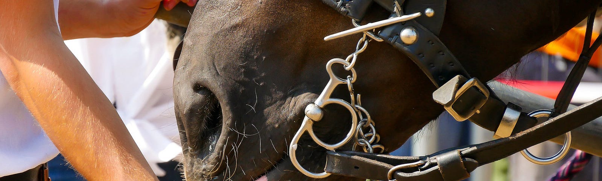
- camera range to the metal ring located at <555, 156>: 104.7 cm
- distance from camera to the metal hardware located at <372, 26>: 96.5 cm
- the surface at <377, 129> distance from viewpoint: 103.4 cm
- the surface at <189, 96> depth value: 101.7 cm
